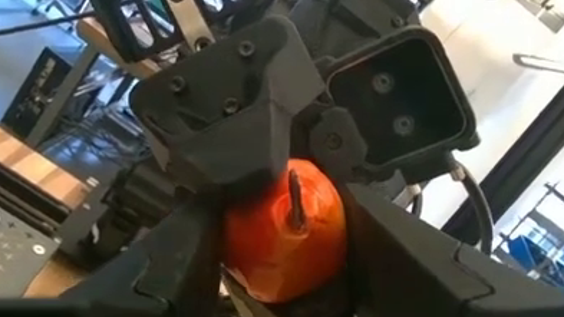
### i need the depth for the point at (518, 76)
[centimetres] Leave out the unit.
412

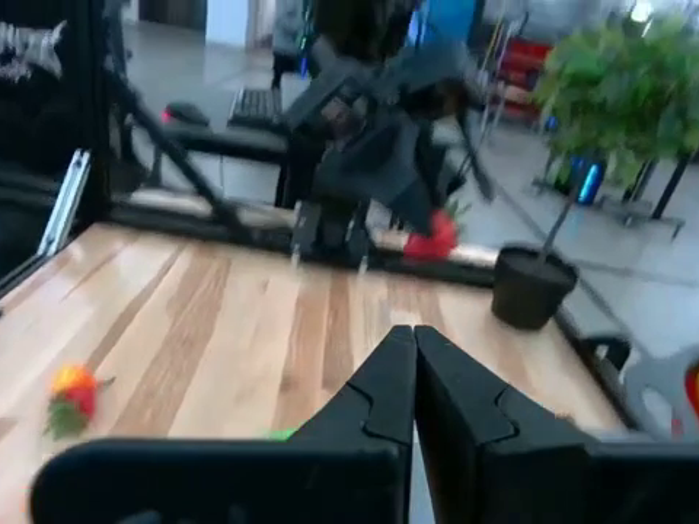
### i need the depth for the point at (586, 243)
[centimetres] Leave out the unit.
370

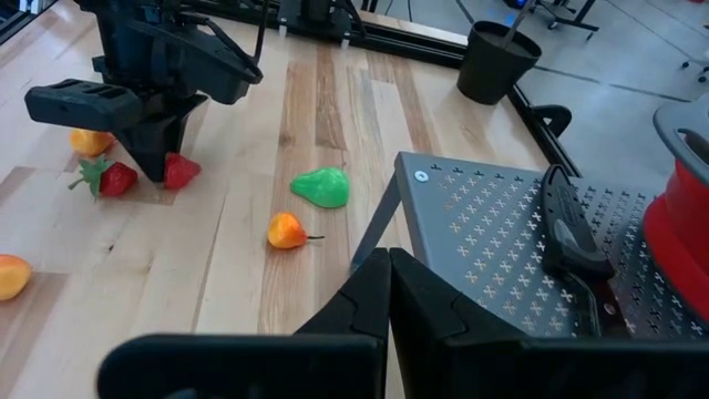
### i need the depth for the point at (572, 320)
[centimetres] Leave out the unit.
18

